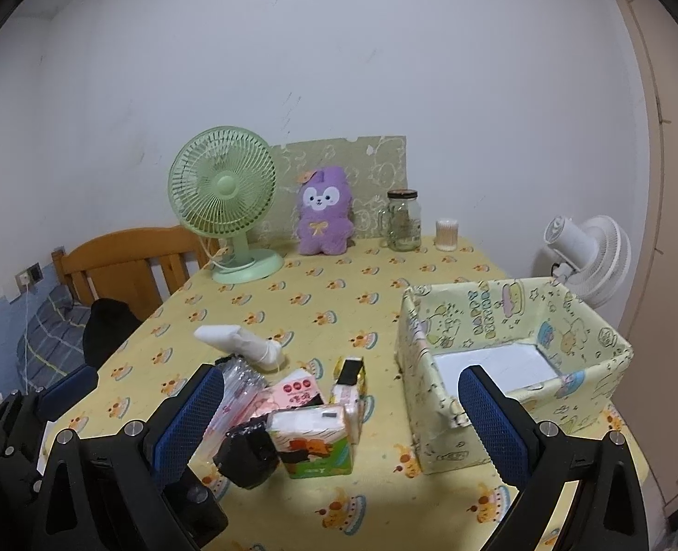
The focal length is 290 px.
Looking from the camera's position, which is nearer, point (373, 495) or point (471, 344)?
point (373, 495)

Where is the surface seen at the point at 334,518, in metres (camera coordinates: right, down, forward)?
(-0.004, 0.186, 0.160)

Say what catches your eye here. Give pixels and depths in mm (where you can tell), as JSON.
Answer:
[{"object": "pink tissue pack", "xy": [292, 391], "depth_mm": 272}, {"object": "white rolled sock", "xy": [243, 344], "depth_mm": 280}, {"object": "green-orange tissue pack", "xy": [313, 440], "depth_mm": 173}, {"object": "yellow cartoon-print box", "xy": [514, 366], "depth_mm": 274}, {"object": "black crumpled bag", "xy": [248, 454], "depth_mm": 187}, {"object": "white fan", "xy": [588, 255]}]

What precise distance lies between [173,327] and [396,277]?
1.407 feet

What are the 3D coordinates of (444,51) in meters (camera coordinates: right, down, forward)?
(0.284, -0.614, 0.559)

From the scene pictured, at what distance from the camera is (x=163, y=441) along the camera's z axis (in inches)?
2.38

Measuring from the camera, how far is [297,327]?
1.370 feet

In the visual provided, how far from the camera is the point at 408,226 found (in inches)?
25.78

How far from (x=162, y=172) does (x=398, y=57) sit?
765 millimetres

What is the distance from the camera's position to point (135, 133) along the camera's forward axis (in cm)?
67.1

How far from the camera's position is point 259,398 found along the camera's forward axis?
25.3 centimetres

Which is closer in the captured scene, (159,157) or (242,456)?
(242,456)

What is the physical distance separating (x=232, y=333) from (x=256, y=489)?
155mm

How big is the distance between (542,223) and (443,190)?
36.4cm

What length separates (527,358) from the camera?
28.0 cm

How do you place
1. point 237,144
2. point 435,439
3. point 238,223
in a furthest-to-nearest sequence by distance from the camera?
point 238,223
point 237,144
point 435,439

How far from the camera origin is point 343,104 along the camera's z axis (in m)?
0.651

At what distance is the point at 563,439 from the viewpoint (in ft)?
0.172
